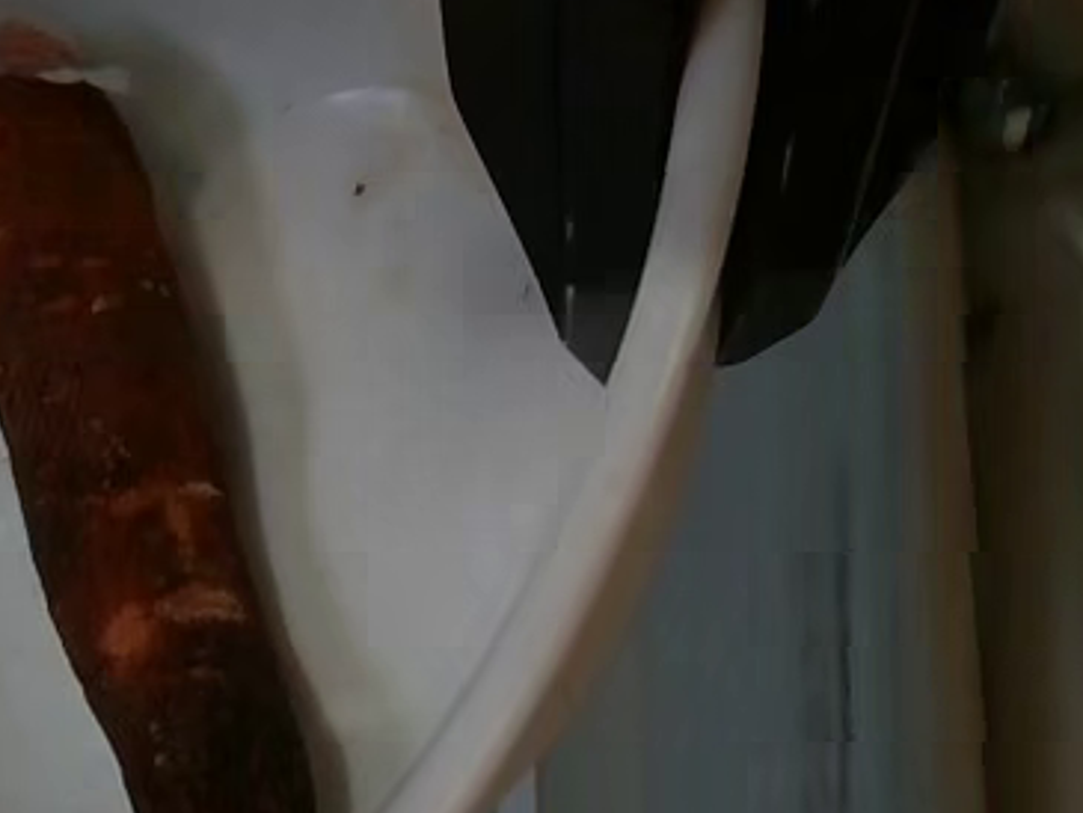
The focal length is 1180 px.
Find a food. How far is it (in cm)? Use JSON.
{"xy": [111, 508], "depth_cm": 12.1}
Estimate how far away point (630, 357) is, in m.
0.07
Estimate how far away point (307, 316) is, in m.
0.14
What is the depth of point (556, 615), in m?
0.07
